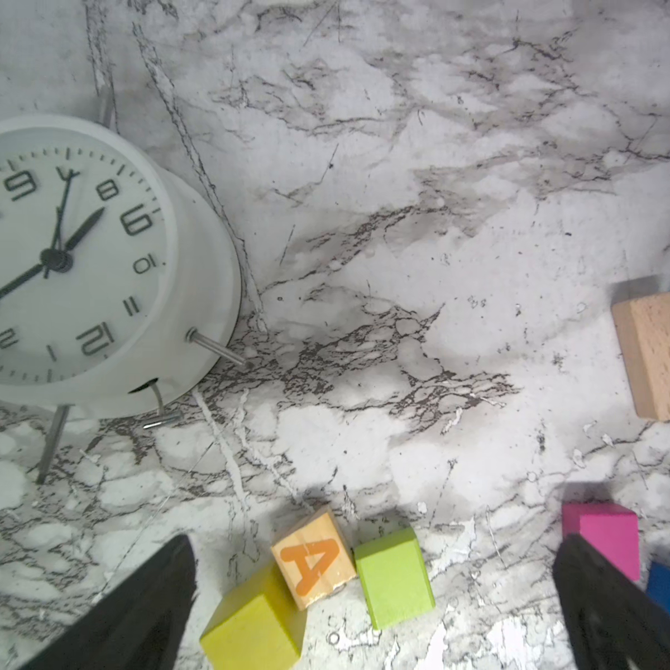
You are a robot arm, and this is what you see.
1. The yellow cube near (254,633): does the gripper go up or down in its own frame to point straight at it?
In the tool frame, pointing straight at the yellow cube near (254,633) requires the gripper to move down.
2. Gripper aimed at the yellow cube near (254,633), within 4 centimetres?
no
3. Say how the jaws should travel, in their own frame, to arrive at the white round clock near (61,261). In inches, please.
Move the gripper 4.6 inches to the left, 2.0 inches up and 3.1 inches forward.
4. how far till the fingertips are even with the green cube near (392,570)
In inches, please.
The green cube near (392,570): 1.9 inches.
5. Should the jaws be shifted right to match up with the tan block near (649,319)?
yes
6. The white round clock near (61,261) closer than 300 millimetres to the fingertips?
yes
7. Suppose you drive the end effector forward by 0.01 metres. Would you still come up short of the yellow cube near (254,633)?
yes
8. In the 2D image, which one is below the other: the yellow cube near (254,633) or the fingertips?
In the 2D image, the yellow cube near (254,633) is below the fingertips.
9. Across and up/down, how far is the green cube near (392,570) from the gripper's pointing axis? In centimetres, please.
The in-plane displacement from the gripper axis to the green cube near (392,570) amounts to 1.0 centimetres to the right and 7.5 centimetres down.
